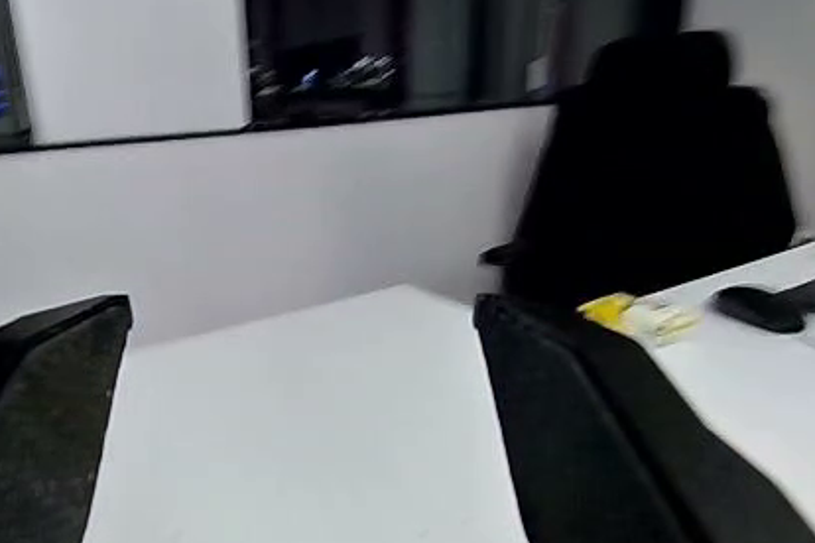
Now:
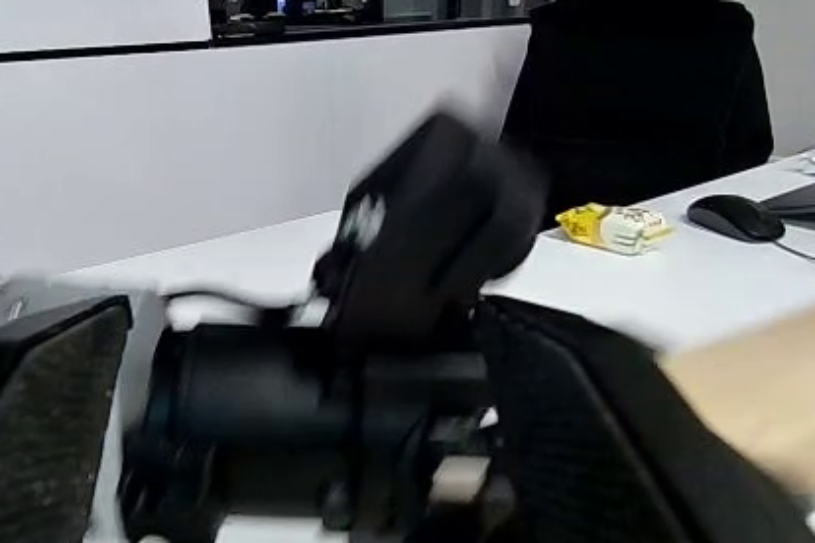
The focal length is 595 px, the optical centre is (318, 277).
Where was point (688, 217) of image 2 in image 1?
[713, 306]
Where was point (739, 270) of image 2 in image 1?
[761, 364]
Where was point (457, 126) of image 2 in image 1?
moved
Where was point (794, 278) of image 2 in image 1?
out of view
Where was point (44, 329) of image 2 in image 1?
on the gripper
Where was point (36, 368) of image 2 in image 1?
on the gripper
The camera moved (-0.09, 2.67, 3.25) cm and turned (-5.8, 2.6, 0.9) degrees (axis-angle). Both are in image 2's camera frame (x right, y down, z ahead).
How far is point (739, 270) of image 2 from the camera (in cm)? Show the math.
Same point in image 1: (761, 364)
Lens distortion: small
With the camera's turn undone = (761, 364) rotated by (5.8, -2.6, -0.9) degrees = (718, 295)
Shift in y = 295 - 270 = 25 px
Pixels from centre = 295 - 277 = 18 px
Depth = (focal length * move down - pixels from centre * move ahead) / shift = (595 * 2.67 - 18 * 3.25) / 25 = (1588.65 - 58.5) / 25 = 1530.15 / 25 = 61.2 cm
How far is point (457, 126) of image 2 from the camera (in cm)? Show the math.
Same point in image 1: it moved, so can't triangulate
Depth by eye ~ 14.3 cm
